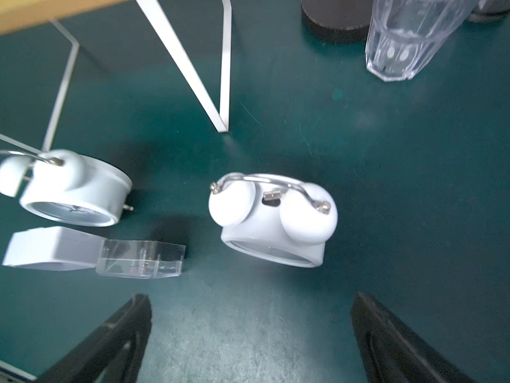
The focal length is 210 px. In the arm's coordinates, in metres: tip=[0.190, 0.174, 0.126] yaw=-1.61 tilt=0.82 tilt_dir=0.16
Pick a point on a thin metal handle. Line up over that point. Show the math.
Thin metal handle: at (322, 205)
Going straight down, the gripper lands at: (277, 289)
Error right in the image ≈ 0.037 m
Error up in the image ≈ 0.051 m
Image right, in the arm's axes = (cos(yaw), sin(yaw)) = (cos(-1.61), sin(-1.61)) = (-0.039, -0.999)
Image up, in the arm's axes = (-sin(yaw), cos(yaw)) = (0.999, -0.039)
Move = error right × image right + error up × image up = 0.037 × (-0.039, -0.999) + 0.051 × (0.999, -0.039) = (0.050, -0.039) m
Goal = tip + move = (0.190, 0.174) + (0.050, -0.039) = (0.240, 0.135) m
Length of the move = √(0.050² + (-0.039)²) = 0.063 m
Already lined up (within 0.02 m)? 0.063 ≥ 0.02, so no
